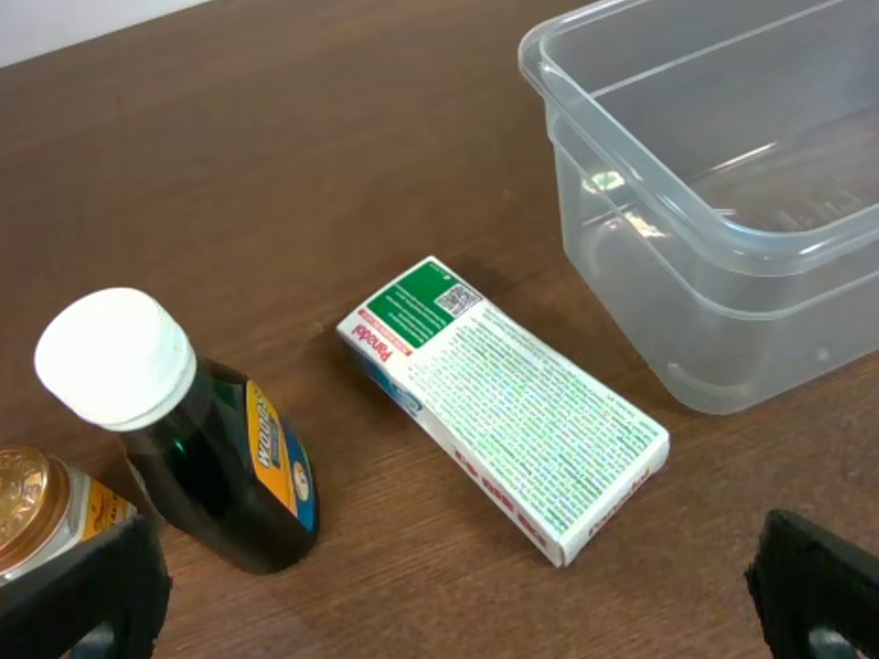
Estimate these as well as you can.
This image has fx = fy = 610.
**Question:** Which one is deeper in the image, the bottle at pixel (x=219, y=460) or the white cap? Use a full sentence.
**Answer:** For the white cap versus the bottle at pixel (x=219, y=460), the deeper object is the bottle.

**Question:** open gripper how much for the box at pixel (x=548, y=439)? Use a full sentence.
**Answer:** To grasp the box at pixel (x=548, y=439), the gripper must open about 2.0 inches.

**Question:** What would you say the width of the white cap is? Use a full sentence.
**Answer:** The physical width of the white cap comes out to 1.4 inches.

